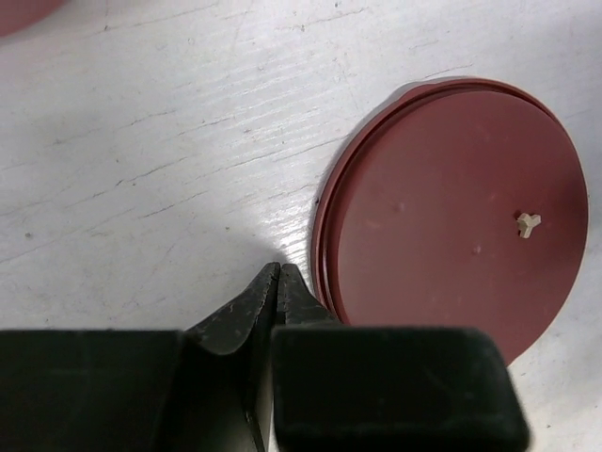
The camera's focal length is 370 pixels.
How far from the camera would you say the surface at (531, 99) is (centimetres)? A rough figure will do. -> 16
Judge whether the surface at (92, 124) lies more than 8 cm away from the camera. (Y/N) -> Y
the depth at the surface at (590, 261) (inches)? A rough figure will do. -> 8
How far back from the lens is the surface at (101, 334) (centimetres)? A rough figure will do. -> 3
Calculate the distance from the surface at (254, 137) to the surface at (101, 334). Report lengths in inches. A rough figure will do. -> 4
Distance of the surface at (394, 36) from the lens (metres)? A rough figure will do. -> 0.14
